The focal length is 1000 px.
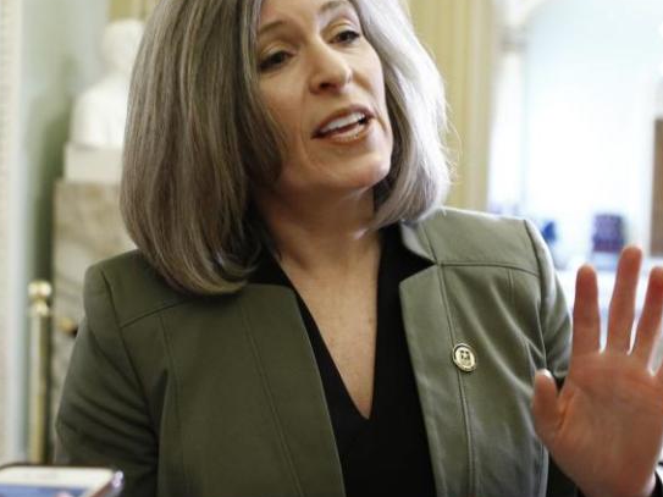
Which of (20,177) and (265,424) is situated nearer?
(265,424)

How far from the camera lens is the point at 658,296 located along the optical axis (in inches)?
44.2

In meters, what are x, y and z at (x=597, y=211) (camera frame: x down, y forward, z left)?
(-0.63, 17.25, -4.57)

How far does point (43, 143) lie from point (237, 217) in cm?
405

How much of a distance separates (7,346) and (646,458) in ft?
13.7

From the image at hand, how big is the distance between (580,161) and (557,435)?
16837mm

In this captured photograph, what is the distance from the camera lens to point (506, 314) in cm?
137

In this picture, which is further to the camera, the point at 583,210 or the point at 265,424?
the point at 583,210

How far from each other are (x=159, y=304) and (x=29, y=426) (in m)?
4.02

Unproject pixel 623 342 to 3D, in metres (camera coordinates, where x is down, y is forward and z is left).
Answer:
(0.11, 1.12, -0.33)

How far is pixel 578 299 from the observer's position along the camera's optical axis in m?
1.12

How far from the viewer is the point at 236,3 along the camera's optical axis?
1.34 meters

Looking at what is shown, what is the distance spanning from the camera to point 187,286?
1316 mm

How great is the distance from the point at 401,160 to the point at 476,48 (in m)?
5.74

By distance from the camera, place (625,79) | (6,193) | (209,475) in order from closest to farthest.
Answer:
1. (209,475)
2. (6,193)
3. (625,79)

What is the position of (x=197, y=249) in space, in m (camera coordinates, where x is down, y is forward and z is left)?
(0.00, 1.33, 0.18)

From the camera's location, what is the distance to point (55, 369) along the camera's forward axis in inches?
195

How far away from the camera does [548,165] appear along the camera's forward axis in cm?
1752

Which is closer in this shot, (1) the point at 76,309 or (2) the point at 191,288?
(2) the point at 191,288

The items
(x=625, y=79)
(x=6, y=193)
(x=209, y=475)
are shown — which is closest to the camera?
(x=209, y=475)

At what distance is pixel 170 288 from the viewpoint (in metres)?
1.34

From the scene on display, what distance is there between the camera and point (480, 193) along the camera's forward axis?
7.10 m

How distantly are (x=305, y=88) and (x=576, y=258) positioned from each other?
1676 cm
